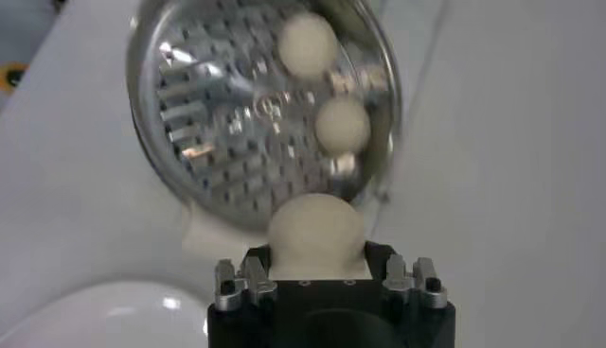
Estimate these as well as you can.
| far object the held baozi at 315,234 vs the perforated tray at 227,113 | the perforated tray |
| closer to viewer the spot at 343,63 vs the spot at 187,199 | the spot at 187,199 |
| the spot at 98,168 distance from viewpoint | 424 millimetres |
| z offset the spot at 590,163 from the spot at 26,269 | 514 millimetres |
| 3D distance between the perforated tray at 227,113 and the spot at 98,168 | 213 millimetres |
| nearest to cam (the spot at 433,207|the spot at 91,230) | the spot at 91,230 |
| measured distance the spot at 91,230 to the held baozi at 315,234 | 356 millimetres |
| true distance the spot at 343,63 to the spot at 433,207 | 391 millimetres |
